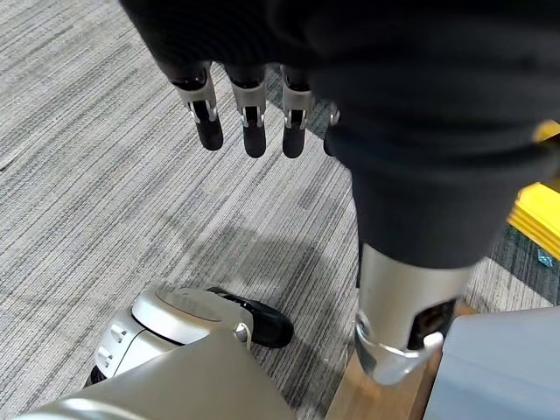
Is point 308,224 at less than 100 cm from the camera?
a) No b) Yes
b) Yes
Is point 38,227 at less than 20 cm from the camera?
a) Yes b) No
b) No
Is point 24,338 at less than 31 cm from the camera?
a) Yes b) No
b) No
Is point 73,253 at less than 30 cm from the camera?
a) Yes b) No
b) No
